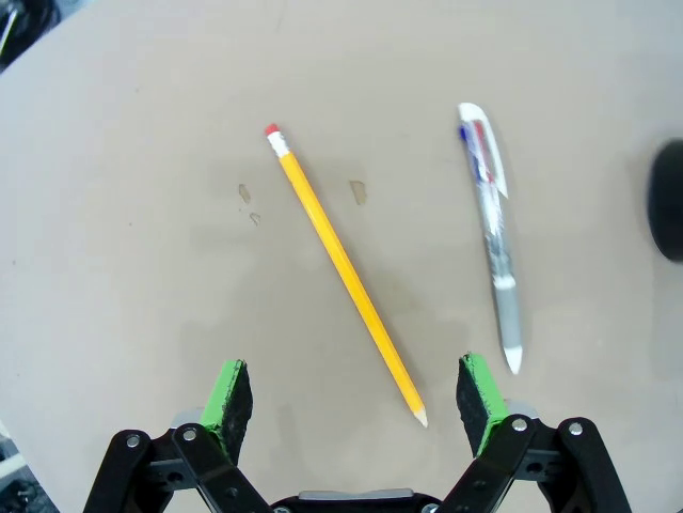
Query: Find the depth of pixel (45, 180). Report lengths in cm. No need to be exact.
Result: Around 20 centimetres
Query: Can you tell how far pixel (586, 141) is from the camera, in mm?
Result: Around 179 millimetres
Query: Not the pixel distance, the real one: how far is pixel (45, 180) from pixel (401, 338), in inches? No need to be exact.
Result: Around 10 inches
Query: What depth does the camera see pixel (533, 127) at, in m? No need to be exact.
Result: Around 0.18 metres
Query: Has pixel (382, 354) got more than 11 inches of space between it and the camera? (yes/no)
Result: No
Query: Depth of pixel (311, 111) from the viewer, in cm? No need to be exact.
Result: Around 19 centimetres
